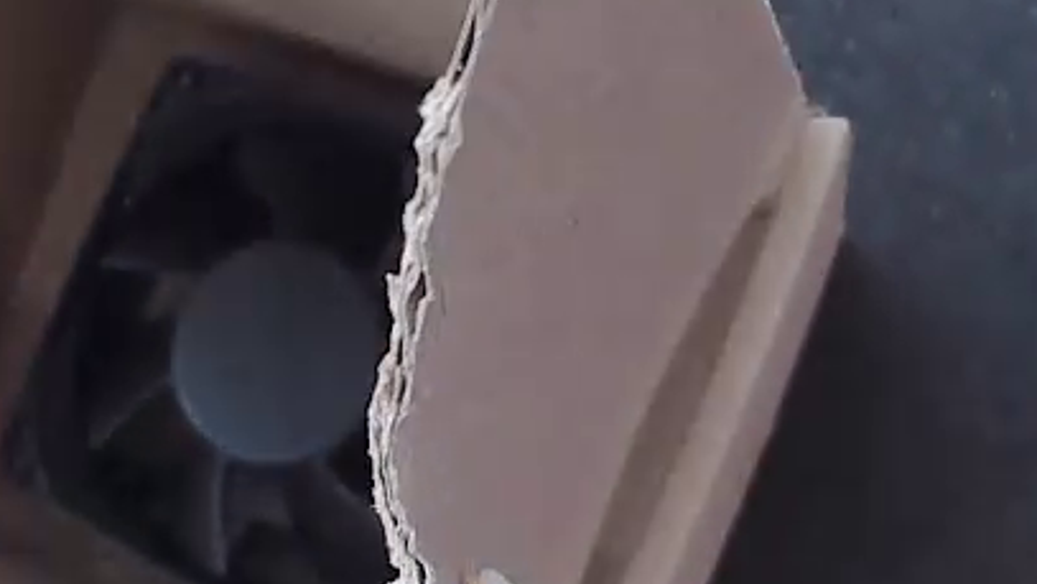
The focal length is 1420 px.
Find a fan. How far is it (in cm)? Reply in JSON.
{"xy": [240, 386], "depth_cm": 27.4}
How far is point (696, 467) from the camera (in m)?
0.197
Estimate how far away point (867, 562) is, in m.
0.261
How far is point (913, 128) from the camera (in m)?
0.258
